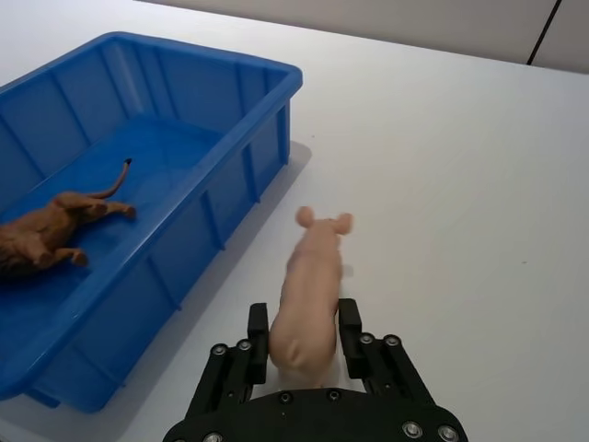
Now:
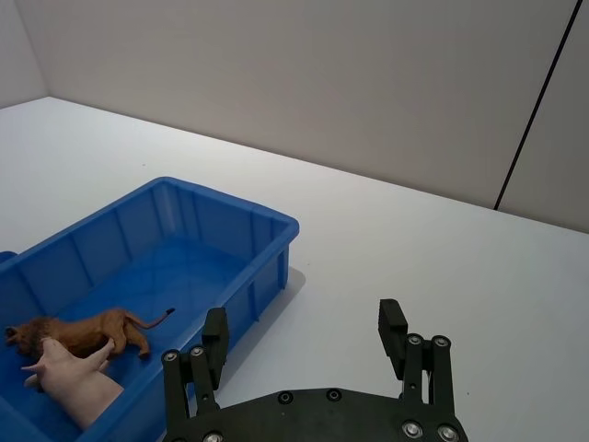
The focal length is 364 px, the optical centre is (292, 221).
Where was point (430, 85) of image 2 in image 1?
out of view
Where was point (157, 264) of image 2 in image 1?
[125, 149]
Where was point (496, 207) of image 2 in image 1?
[530, 62]
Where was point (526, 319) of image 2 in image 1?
[580, 179]
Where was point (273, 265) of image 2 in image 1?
[272, 130]
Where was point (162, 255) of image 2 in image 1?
[129, 138]
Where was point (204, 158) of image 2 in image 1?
[170, 30]
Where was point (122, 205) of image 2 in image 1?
[62, 68]
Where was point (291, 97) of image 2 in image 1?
out of view
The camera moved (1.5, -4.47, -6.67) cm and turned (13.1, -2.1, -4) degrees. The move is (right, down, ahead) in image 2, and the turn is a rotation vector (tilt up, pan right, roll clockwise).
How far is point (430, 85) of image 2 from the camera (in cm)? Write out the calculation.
In image 1: out of view, so can't triangulate
Depth ~ 44.5 cm
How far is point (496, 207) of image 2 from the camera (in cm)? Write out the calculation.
In image 1: (530, 62)
Lens distortion: small
Corrected for the turn = (530, 62) rotated by (-13.1, 2.1, 4) degrees = (541, 167)
Disparity in x = 541 - 496 = 45 px
Pixels from centre = 541 - 292 = 249 px
Depth = (focal length * move right - pixels from centre * move ahead) / disparity = (364 * 1.5 - 249 * (-6.67)) / 45 = (546 - (-1660.83)) / 45 = 2206.83 / 45 = 49.0 cm
